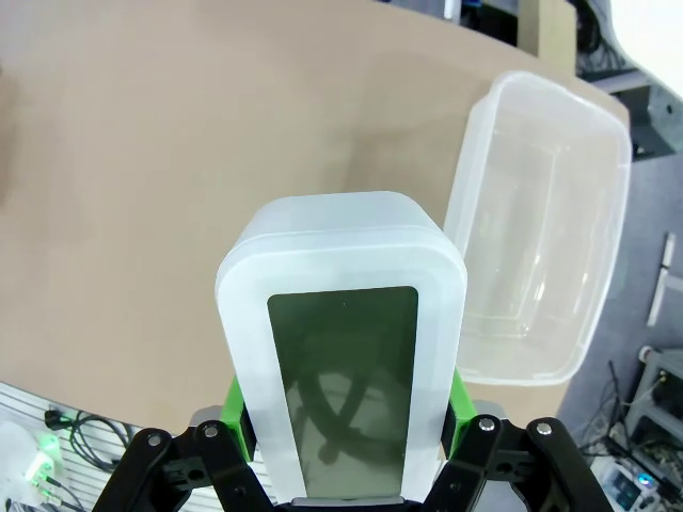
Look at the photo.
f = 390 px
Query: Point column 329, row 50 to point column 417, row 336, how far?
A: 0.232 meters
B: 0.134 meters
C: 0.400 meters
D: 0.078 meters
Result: C
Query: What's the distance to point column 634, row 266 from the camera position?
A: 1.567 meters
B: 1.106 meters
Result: A
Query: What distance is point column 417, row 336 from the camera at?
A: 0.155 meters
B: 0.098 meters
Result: B
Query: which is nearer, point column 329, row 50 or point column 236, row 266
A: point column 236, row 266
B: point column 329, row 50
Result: A
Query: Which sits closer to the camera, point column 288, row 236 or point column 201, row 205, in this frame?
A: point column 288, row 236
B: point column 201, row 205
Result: A
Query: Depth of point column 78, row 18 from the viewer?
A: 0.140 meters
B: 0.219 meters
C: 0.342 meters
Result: C
